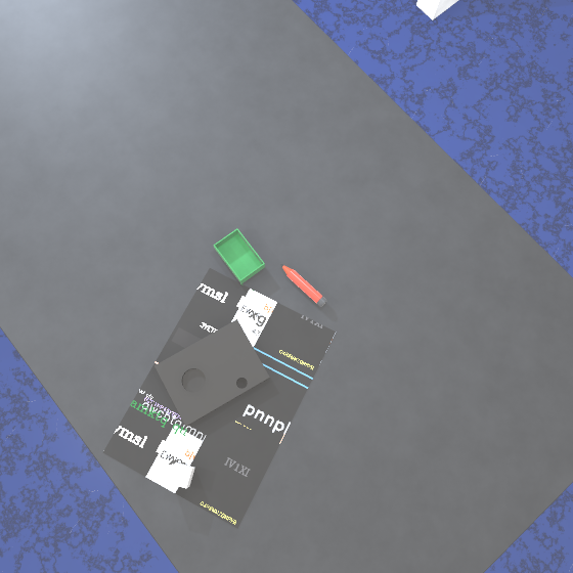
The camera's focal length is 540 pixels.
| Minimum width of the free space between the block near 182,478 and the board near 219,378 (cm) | 6.6 |
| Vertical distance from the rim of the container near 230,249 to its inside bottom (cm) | 2.2 |
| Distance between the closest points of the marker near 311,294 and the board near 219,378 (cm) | 13.2 |
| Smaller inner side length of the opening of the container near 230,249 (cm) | 5.5 |
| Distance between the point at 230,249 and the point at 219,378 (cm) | 26.2 |
